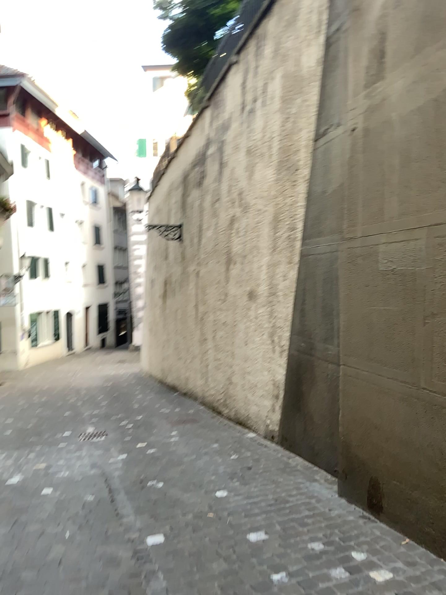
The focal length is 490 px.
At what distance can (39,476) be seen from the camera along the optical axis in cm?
472

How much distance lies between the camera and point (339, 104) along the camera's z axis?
142 inches

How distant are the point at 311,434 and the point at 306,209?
6.50ft

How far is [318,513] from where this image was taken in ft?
11.0

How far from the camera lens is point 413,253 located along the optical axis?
8.96 feet

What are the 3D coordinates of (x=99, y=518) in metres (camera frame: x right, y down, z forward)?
(-0.89, 1.66, 3.61)

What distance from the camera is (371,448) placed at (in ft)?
10.4

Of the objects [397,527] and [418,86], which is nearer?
[418,86]

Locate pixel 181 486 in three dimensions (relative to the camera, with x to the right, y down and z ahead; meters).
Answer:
(-0.35, 1.65, 4.19)

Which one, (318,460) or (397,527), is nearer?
(397,527)

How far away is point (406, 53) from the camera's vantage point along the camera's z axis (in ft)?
9.16

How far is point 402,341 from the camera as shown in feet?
9.36

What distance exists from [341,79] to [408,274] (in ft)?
5.41

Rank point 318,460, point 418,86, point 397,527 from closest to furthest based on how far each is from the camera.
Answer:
point 418,86
point 397,527
point 318,460

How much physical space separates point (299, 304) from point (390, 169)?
6.02ft

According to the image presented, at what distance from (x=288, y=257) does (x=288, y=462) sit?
6.36 ft

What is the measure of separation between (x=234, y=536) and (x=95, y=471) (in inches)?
84.6

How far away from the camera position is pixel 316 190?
4.15 m

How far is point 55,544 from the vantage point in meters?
3.18

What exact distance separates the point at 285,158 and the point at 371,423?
2839mm

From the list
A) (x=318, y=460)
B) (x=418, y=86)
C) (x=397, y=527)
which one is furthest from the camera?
(x=318, y=460)

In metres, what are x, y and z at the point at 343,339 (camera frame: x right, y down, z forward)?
(0.84, 0.34, 3.42)
